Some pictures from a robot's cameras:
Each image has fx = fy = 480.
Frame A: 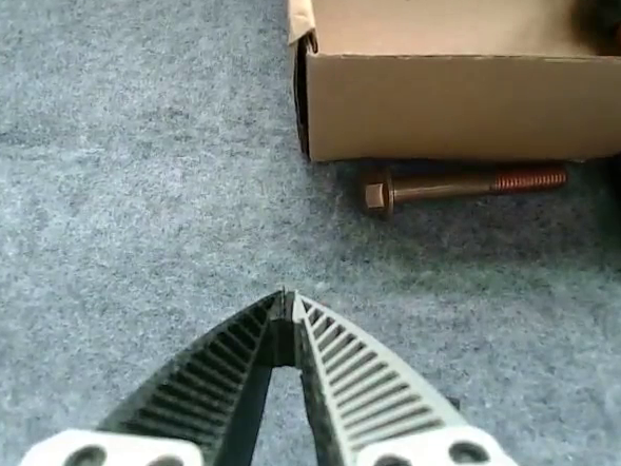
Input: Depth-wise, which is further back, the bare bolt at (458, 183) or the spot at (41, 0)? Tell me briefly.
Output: The spot at (41, 0), I'd say.
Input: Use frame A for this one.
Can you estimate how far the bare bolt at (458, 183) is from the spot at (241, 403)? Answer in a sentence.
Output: It's about 9.5 cm.
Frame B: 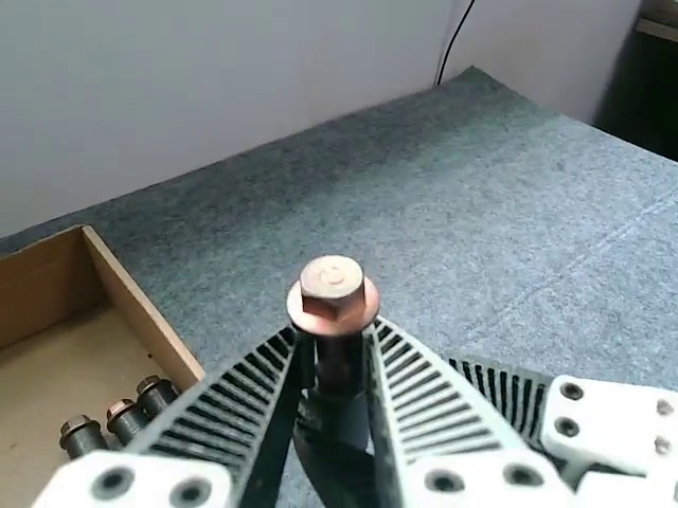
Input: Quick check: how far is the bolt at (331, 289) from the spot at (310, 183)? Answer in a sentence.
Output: I get 32.0 cm.
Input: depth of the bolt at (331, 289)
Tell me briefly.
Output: Estimated at 10.4 cm.
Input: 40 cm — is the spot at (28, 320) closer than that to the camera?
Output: yes
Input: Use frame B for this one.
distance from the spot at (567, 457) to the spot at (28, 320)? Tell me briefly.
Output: Best guess: 29.4 cm.
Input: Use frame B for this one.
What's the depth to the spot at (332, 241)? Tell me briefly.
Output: Approximately 36.9 cm.
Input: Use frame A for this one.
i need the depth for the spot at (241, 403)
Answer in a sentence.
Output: That's 9.3 cm.
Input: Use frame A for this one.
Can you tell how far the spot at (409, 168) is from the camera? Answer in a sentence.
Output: The depth is 15.6 cm.
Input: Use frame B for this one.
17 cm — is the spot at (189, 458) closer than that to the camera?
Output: yes
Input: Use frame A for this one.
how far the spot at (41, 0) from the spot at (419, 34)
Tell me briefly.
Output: approx 13.9 cm
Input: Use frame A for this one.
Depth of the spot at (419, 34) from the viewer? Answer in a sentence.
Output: That's 17.1 cm.
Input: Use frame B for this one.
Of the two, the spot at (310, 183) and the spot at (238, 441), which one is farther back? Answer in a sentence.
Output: I'd go with the spot at (310, 183).
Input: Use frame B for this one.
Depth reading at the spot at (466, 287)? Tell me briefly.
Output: Somewhere near 35.2 cm.
